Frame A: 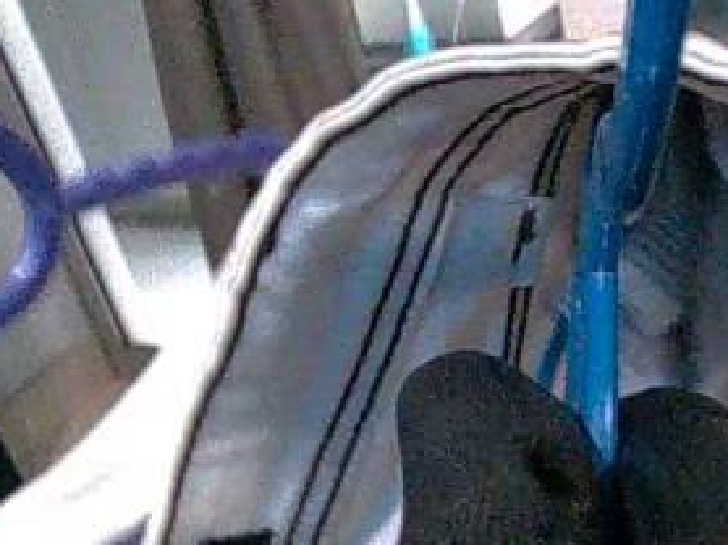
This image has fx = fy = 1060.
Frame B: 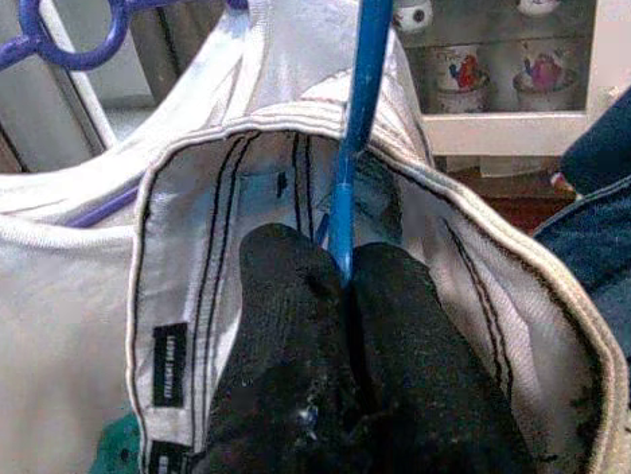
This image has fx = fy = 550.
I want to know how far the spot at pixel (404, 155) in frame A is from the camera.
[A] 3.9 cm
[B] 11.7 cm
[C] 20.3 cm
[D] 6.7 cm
B
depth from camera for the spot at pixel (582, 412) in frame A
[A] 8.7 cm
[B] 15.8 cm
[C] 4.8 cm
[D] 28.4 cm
A
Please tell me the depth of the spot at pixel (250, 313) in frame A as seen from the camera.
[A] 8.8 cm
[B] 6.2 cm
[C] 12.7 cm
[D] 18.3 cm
C
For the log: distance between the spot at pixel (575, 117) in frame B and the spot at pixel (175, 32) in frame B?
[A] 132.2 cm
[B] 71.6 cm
B
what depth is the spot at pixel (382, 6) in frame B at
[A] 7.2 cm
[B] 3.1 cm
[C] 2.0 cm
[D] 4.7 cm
A
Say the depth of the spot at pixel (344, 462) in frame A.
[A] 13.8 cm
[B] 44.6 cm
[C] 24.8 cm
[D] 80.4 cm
A
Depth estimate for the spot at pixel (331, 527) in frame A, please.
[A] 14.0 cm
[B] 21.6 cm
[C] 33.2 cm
A
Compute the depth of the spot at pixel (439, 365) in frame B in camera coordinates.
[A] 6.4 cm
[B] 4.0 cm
A
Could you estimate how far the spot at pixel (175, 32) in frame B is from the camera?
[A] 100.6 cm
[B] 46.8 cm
A
